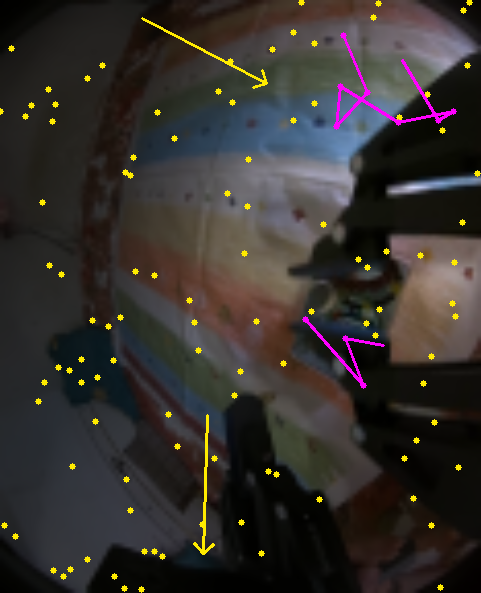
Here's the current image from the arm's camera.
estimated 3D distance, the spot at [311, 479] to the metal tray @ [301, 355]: 0.28 m.
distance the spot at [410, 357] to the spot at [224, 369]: 0.32 m.
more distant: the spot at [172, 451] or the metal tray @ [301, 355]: The spot at [172, 451].
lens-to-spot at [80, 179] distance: 0.68 m.
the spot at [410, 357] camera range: 0.20 m.
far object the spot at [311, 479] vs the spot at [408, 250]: The spot at [311, 479].
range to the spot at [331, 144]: 0.23 m.
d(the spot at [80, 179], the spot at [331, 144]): 0.96 m.
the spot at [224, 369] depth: 0.42 m.
